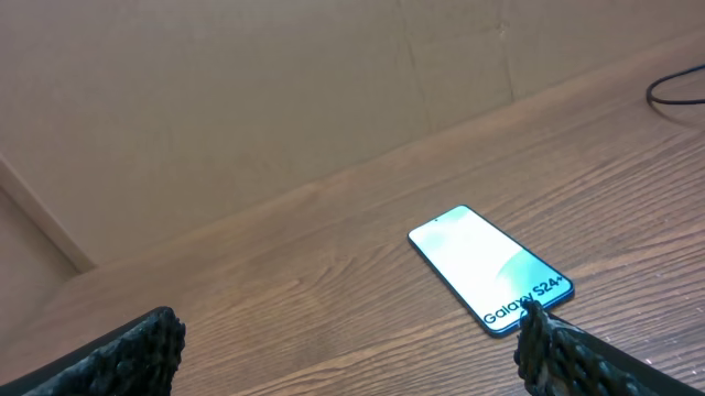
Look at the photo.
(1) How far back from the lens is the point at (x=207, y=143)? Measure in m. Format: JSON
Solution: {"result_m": 0.598}
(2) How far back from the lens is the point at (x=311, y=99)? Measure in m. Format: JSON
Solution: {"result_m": 0.584}
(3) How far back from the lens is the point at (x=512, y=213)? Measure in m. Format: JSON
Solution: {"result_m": 0.374}
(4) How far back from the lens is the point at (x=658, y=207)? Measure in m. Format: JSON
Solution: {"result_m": 0.311}
